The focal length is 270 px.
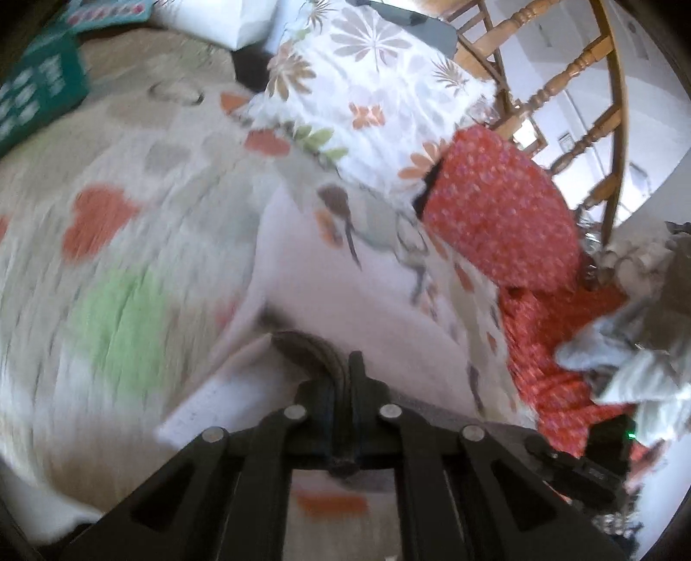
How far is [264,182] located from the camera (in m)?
0.347

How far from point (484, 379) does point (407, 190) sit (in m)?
0.444

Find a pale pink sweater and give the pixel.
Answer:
[346,302]

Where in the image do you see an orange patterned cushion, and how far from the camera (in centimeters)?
[501,207], 61.5 centimeters

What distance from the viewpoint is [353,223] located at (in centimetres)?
43.7

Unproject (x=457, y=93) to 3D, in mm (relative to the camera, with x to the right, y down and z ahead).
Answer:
(241, -411, 407)

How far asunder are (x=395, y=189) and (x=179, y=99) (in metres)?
0.465

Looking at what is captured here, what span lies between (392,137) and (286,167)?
22.1 cm

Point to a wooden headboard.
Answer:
[617, 86]

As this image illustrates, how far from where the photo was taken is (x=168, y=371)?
0.523 feet

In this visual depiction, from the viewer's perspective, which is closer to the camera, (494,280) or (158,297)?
(158,297)

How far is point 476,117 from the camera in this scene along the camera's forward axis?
45.8 cm

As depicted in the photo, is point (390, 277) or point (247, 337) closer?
point (247, 337)

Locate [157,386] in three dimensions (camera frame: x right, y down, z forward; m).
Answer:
(-0.134, 0.070, 0.149)

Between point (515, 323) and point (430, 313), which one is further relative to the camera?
point (515, 323)

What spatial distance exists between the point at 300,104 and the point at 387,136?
0.180 m

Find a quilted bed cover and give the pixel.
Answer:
(112, 268)

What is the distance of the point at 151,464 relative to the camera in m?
0.116

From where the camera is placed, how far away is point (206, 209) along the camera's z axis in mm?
259

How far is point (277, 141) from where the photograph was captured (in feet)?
1.347

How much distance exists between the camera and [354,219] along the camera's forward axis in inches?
17.53

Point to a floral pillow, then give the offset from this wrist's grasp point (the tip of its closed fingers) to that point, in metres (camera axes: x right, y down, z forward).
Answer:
(372,95), offset (0.058, -0.408, 0.280)

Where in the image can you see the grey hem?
[311, 345]
